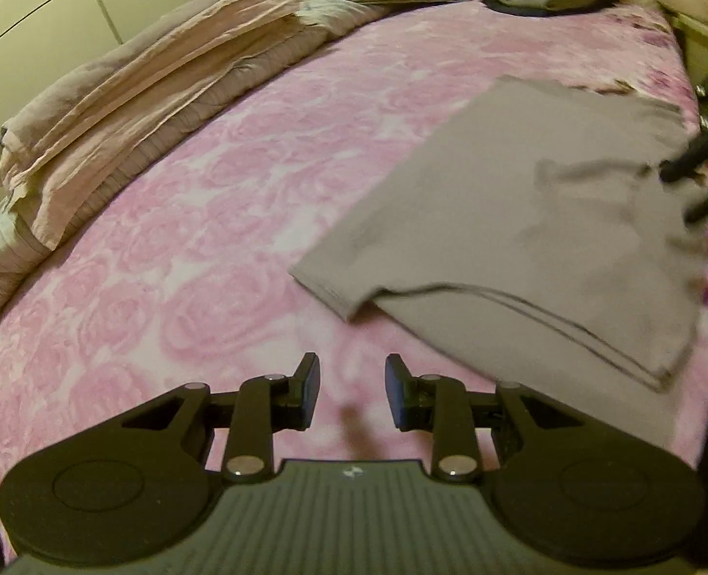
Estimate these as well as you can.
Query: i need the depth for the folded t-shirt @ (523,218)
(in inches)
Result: about 8.9 inches
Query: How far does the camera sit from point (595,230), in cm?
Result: about 19.7 centimeters
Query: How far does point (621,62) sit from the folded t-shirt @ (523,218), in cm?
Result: about 42.0 centimeters
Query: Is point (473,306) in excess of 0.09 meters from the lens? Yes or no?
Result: yes
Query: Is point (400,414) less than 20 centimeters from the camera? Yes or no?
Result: yes
